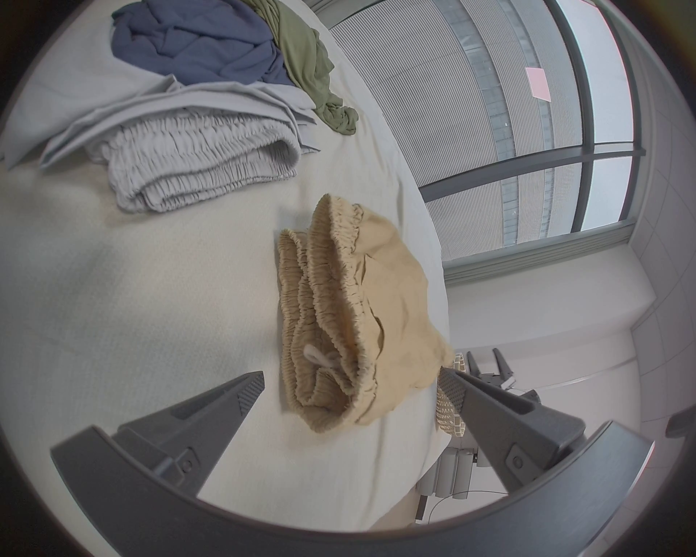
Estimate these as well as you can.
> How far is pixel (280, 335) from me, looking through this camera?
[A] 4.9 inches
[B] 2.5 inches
A
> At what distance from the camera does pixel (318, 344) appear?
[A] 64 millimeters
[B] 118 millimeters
B
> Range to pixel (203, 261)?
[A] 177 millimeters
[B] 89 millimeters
B
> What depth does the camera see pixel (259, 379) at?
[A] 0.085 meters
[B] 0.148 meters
A
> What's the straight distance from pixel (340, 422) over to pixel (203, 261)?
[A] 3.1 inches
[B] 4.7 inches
B
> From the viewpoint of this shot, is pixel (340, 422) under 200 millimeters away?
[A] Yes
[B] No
A
